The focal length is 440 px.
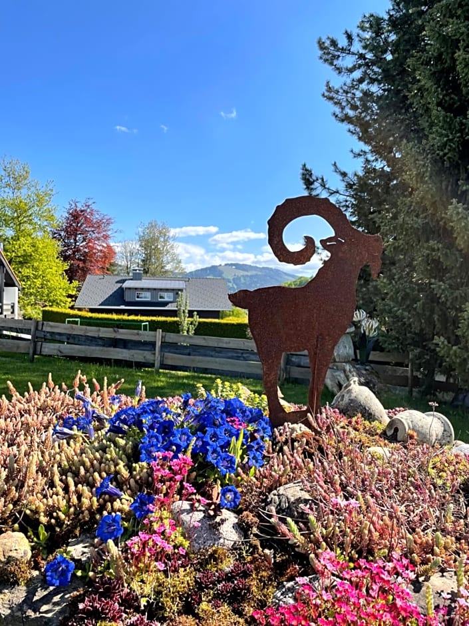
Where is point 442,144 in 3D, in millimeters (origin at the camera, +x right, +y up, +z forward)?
(3067, 2474, 6504)

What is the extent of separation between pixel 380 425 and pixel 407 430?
1.22ft

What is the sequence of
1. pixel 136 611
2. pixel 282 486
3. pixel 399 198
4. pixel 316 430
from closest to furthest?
pixel 136 611 → pixel 282 486 → pixel 316 430 → pixel 399 198

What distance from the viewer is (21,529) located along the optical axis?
2.25 meters

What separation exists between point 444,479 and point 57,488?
7.33 feet

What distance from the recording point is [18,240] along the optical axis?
22.9m

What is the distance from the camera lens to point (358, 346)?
27.7ft

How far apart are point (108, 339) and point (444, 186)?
7.53m

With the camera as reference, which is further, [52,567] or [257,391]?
[257,391]

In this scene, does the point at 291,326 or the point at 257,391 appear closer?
the point at 291,326

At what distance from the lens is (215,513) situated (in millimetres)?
2254

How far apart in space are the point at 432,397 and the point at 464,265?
2384 millimetres

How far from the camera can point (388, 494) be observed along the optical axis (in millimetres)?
2443

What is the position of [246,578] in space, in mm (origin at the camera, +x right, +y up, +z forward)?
(53, -1167, 1944)

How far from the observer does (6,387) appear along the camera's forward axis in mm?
7422

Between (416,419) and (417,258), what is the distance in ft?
13.0

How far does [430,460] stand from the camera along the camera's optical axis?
2.72m

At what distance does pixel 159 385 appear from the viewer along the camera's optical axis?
7.94 metres

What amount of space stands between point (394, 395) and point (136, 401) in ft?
18.1

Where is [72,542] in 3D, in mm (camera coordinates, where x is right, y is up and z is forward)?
(-778, -1103, 2125)

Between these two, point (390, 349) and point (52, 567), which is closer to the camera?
point (52, 567)

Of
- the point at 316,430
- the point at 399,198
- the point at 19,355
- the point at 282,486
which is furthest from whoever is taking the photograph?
the point at 19,355

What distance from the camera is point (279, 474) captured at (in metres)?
2.51
